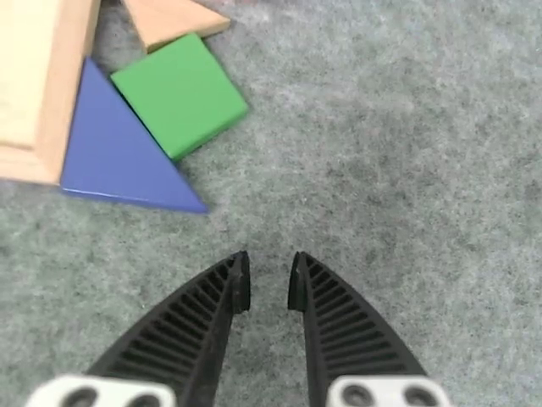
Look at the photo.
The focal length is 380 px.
Operator: please estimate depth for the spot at (187, 212)
Roughly is fine.
Robot: ~0.14 m
Operator: Does the purple triangle located at (114, 156) appear deeper in the image than the spot at (309, 28)? Yes or no?
Robot: no
Operator: From where this photo was taken, how far away is the spot at (410, 209)? Roughly is fine.
Robot: ~0.16 m
Operator: Give me the range from the camera to the spot at (76, 162). Roughly is fine.
Robot: ~0.12 m
Operator: What's the camera depth reading for the spot at (389, 369)? Roughly is fine.
Robot: ~0.08 m
Operator: how far away is the purple triangle located at (114, 156) from the spot at (187, 212)
Roughly is fine.
Robot: ~0.03 m
Operator: Identify whichever of the spot at (138, 390) and the spot at (506, 123) lies farther from the camera.
Robot: the spot at (506, 123)
